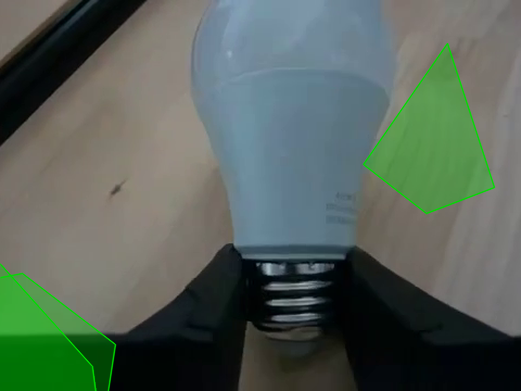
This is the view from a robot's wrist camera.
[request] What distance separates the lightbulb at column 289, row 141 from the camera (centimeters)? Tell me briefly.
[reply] Roughly 9.2 cm.
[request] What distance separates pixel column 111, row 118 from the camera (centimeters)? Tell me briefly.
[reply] Approximately 17.3 cm.
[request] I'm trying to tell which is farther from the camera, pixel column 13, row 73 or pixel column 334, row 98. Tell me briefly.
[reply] Pixel column 13, row 73 is further.
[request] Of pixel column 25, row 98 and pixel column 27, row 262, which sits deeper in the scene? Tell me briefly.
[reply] That would be pixel column 25, row 98.
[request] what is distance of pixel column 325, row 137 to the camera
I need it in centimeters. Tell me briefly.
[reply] Around 9.2 cm.
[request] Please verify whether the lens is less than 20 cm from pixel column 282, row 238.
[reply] Yes.
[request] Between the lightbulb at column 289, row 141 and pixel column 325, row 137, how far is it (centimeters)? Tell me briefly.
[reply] That's roughly 1.0 cm.
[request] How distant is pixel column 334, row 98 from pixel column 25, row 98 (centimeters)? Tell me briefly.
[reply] Just about 18.5 cm.
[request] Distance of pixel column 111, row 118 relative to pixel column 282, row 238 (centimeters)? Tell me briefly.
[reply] Around 12.4 cm, point to point.
